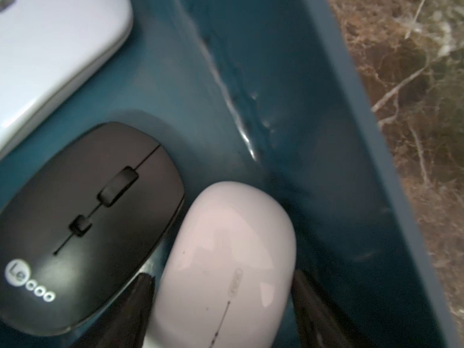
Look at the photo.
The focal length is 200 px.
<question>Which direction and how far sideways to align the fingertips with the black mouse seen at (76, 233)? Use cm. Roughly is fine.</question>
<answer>Estimate: 6 cm left.</answer>
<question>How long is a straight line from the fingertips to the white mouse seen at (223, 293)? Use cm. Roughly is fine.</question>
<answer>2 cm from the fingertips.</answer>
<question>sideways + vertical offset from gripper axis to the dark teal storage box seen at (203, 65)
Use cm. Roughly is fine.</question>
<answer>It's 1 cm left and 9 cm up.</answer>
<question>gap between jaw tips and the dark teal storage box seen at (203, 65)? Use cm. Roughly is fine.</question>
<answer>My estimate: 11 cm.</answer>
